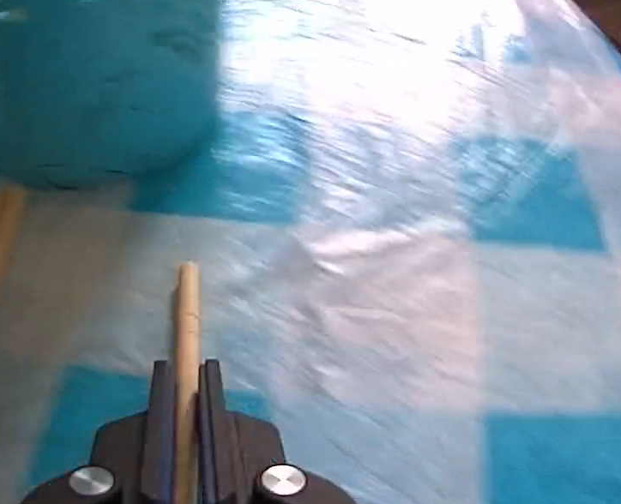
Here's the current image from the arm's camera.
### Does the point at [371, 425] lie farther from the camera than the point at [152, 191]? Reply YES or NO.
NO

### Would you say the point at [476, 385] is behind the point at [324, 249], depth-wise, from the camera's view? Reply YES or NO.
NO

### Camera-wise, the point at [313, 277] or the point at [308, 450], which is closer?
The point at [308, 450]

